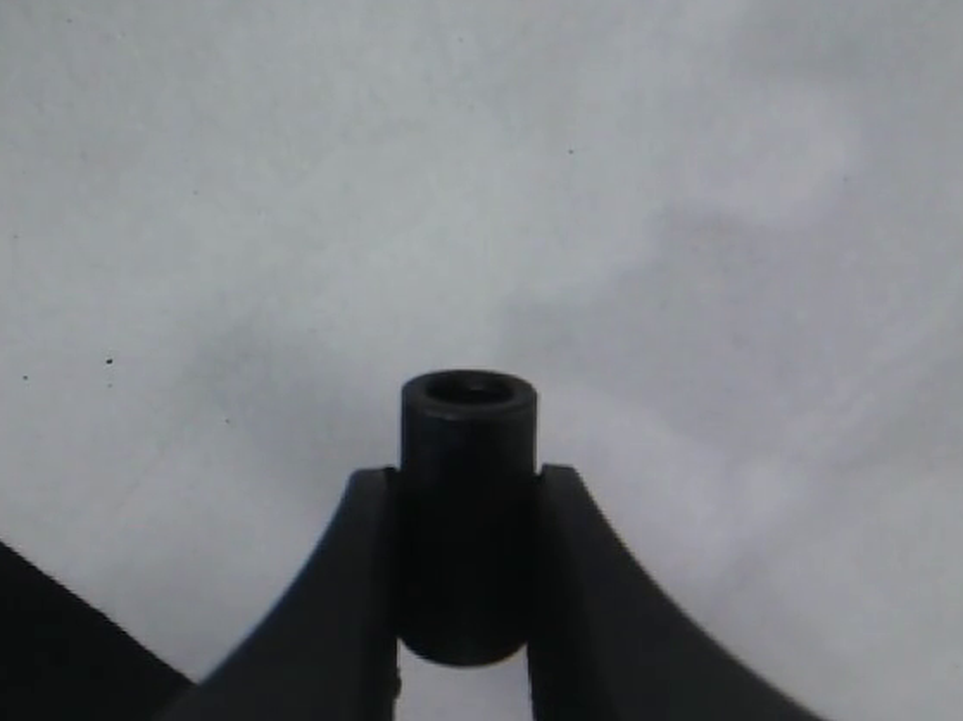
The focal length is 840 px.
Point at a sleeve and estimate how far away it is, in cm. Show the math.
Pixel: (466, 514)
Endpoints: (468, 369), (468, 664)
Apparent span = 664 − 369 = 295 px
True span ≈ 4.1 cm
Depth = focal length × true span / apparent span = 840 × 4.1 / 295 = 11.7 cm
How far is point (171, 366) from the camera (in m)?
0.233
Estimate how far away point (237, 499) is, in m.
0.240
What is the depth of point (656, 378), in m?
0.237
